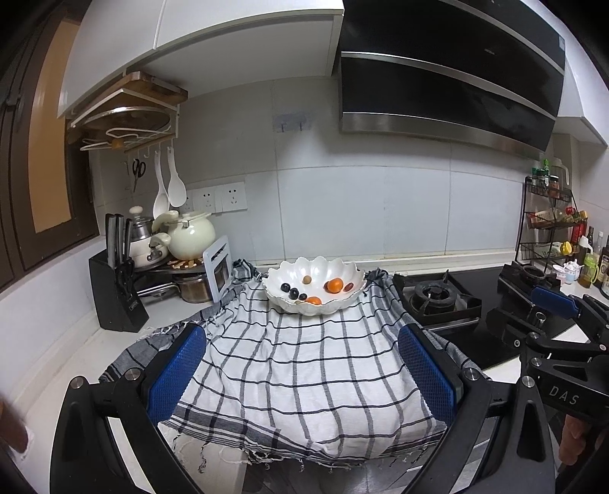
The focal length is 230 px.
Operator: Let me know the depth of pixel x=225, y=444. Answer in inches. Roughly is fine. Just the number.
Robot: 10
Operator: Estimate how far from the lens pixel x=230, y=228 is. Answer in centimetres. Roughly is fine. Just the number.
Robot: 77
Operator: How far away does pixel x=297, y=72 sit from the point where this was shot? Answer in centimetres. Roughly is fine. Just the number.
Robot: 53
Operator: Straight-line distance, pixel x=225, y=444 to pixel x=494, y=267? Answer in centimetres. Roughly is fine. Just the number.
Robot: 102
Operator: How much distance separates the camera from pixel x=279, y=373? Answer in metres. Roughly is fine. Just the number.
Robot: 0.41
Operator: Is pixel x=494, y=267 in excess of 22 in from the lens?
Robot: yes
